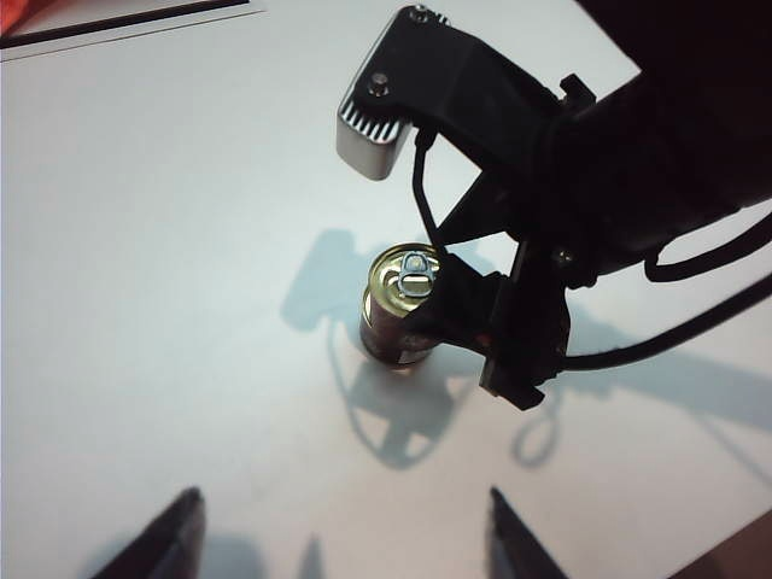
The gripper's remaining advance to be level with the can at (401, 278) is 205 mm.
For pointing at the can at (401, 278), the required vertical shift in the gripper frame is down.
